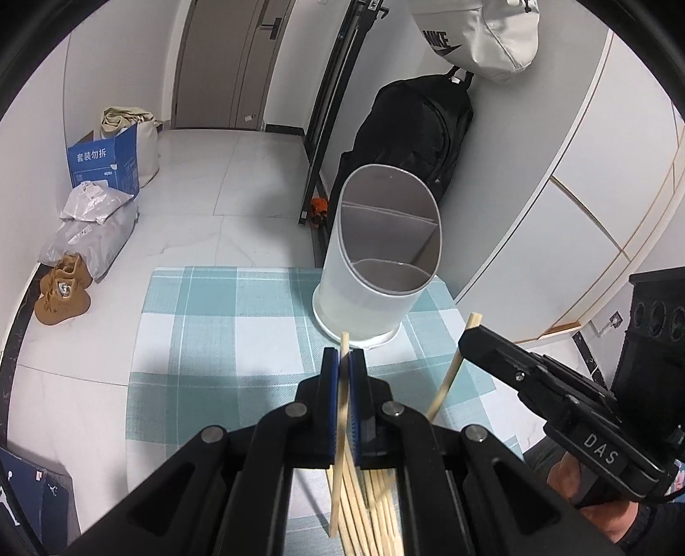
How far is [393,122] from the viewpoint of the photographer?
1.413 feet

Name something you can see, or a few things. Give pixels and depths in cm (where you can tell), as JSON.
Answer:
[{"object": "black backpack", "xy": [411, 135], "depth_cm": 39.5}, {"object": "teal checked cloth", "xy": [220, 343], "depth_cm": 25.6}, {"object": "white oval utensil holder", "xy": [380, 256]}, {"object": "blue box", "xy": [105, 161]}, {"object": "white Nike bag", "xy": [477, 31]}, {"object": "wooden chopstick", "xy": [339, 430]}]

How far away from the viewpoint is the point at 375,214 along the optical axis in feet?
0.830

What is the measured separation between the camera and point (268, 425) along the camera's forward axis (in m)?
0.067

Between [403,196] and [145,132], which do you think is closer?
[403,196]

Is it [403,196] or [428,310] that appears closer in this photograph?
[403,196]

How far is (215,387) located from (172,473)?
0.665 ft

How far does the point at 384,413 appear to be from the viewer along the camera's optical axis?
0.072m

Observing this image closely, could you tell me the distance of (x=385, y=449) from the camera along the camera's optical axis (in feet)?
0.207

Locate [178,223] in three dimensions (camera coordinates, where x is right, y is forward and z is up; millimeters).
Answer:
(-682, 955, 236)

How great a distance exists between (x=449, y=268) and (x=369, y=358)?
11.37 inches

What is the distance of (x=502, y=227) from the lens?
1.220ft

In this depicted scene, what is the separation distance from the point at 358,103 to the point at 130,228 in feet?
3.493

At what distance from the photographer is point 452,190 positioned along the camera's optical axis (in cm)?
48.4

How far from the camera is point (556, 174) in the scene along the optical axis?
29.4 centimetres

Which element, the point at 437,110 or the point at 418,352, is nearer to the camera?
the point at 418,352

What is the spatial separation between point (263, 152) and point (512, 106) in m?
1.697

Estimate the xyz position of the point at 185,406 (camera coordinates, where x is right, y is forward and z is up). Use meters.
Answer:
(-0.146, 0.196, -0.117)
